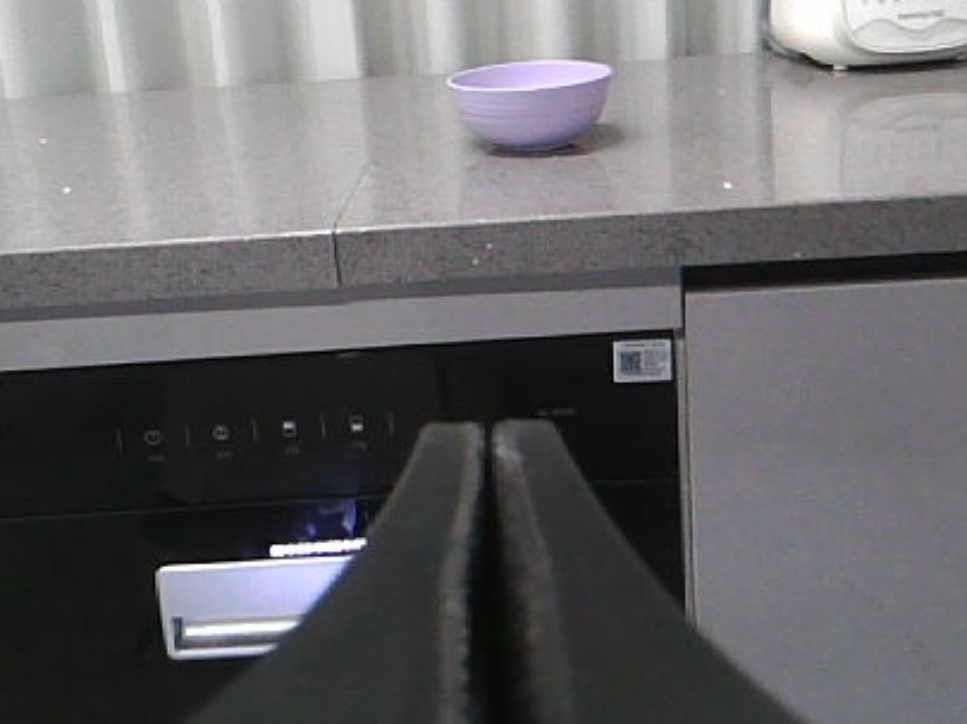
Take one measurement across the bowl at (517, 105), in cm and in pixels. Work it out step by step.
True size ≈ 11.3 cm
Opposite edges: (457, 105), (602, 105)
Size in pixels = 602 − 457 = 145 px
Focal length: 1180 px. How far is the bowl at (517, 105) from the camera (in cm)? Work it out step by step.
Distance = focal length × true size / size in pixels = 1180 × 11.3 / 145 = 92.0 cm
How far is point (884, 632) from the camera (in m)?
0.845
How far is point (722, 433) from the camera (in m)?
0.805
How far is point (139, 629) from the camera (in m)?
0.857
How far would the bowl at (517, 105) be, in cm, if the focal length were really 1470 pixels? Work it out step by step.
Distance = focal length × true size / size in pixels = 1470 × 11.3 / 145 = 114.6 cm
